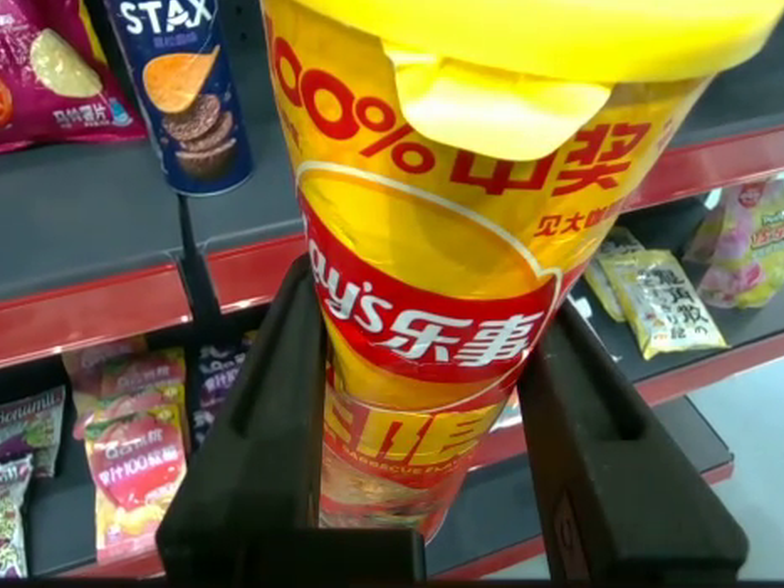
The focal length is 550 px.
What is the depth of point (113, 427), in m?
0.69
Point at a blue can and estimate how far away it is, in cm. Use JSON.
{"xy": [165, 24], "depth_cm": 30.7}
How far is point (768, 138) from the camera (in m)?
0.44
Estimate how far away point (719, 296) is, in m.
0.84
